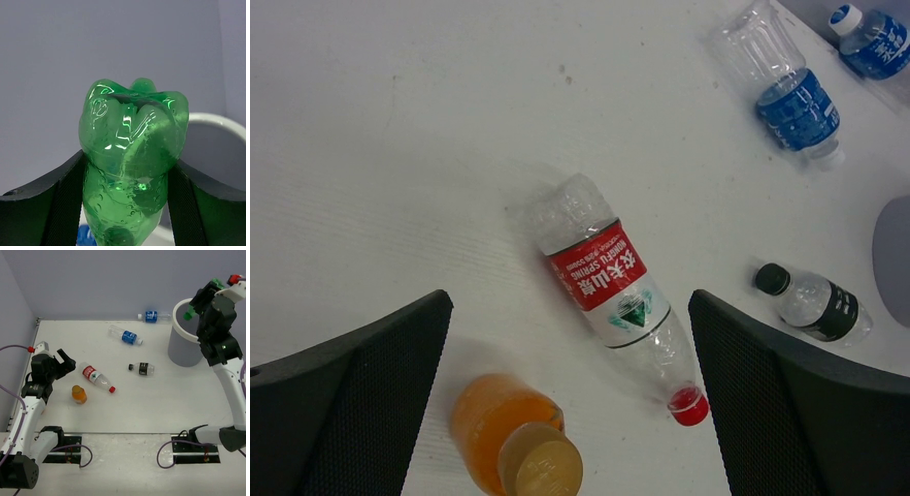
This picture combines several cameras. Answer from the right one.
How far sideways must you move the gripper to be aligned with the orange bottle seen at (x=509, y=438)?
Left by 1.3 inches.
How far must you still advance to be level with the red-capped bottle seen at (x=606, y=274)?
Around 4.0 inches.
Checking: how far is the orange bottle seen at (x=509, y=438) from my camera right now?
Around 8.5 inches.
